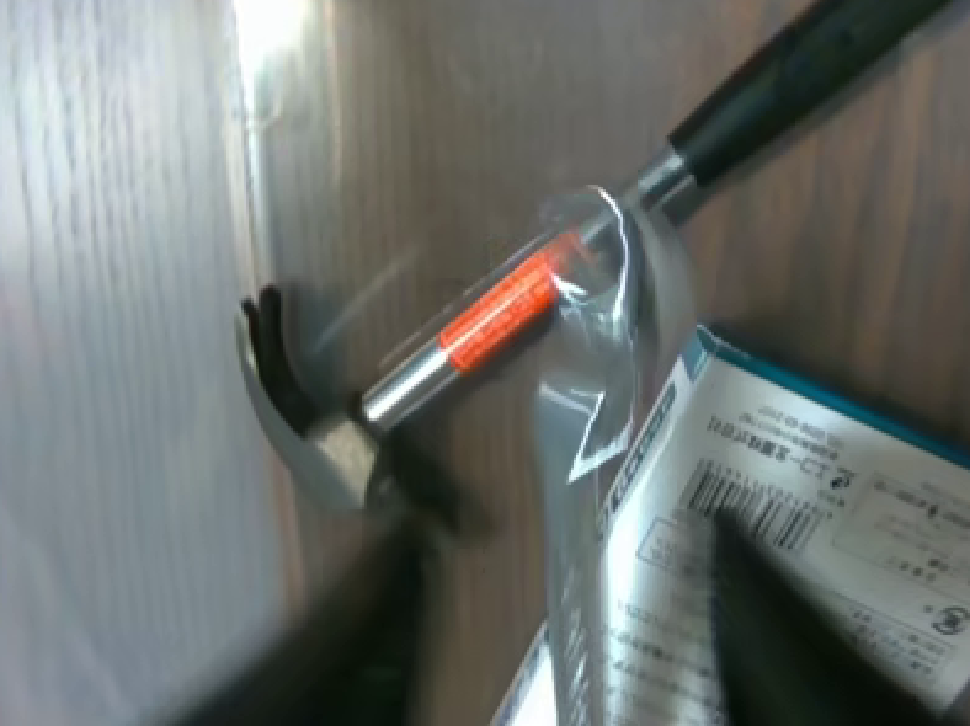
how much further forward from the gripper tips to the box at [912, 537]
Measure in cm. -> 4.5
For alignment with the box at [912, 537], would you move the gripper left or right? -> right
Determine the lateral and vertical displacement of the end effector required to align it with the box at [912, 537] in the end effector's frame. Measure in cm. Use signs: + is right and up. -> 6.8, -3.5
